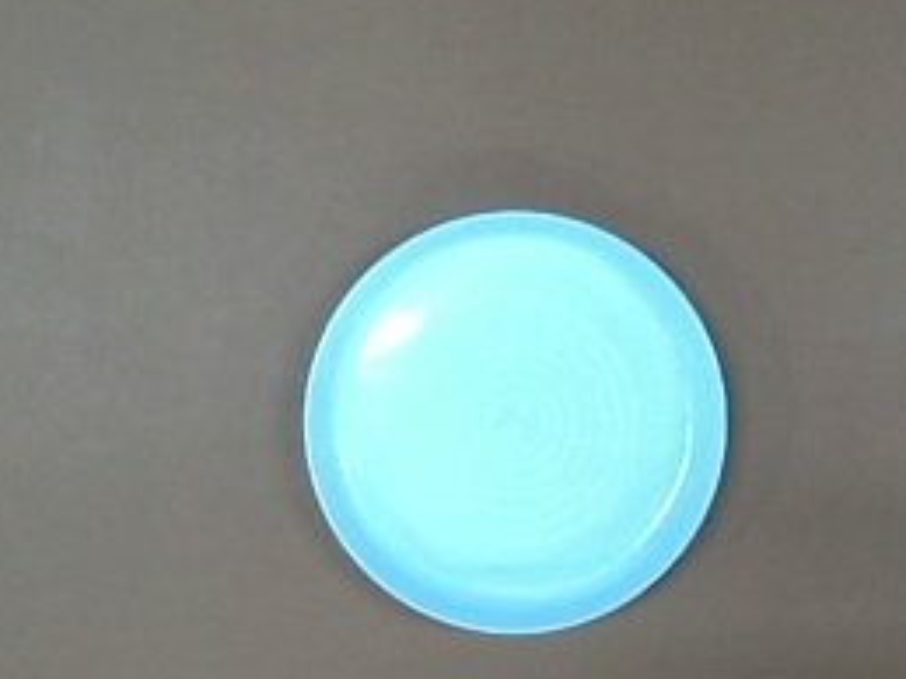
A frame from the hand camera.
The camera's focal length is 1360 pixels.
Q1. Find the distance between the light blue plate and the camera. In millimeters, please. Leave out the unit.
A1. 611

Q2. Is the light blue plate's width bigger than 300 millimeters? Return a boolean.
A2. false

